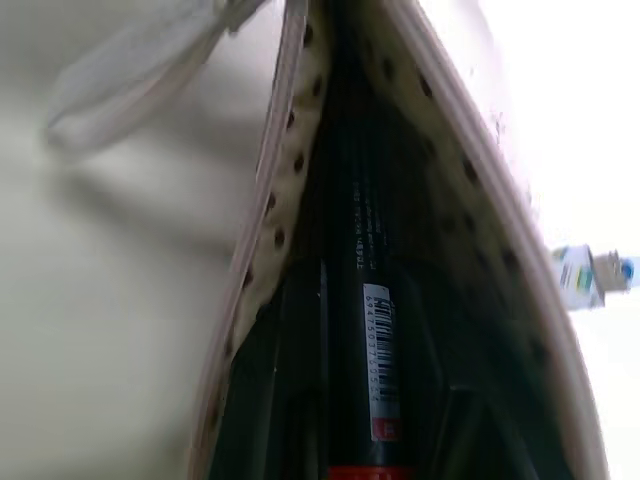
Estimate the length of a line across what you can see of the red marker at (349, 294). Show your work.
Physical size ≈ 1.3 cm
Endpoints: (326, 296), (393, 293)
Size in the image = √((393 - 326)² + (296 - 293)²) = 67 px
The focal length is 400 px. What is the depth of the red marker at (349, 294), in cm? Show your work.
Depth = focal length × physical size / size in the image = 400 × 1.3 / 67 = 7.8 cm
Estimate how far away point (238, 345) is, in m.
0.07
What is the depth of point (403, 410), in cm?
6.7
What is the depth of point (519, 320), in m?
0.07
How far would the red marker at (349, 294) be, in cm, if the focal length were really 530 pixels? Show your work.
Depth = focal length × physical size / size in the image = 530 × 1.3 / 67 = 10.3 cm
